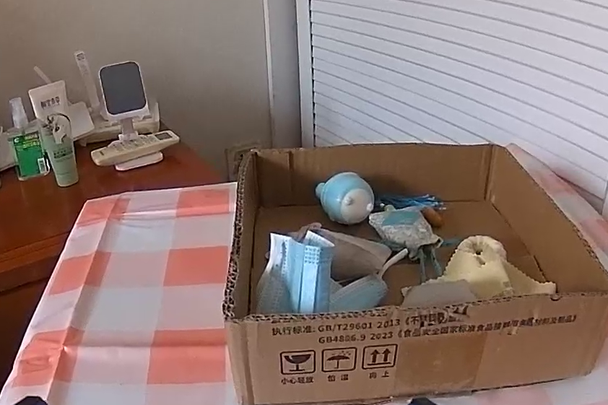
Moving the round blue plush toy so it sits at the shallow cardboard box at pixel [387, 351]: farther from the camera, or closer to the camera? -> Closer
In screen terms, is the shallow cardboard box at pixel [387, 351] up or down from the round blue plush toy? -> Down
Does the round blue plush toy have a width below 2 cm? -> No
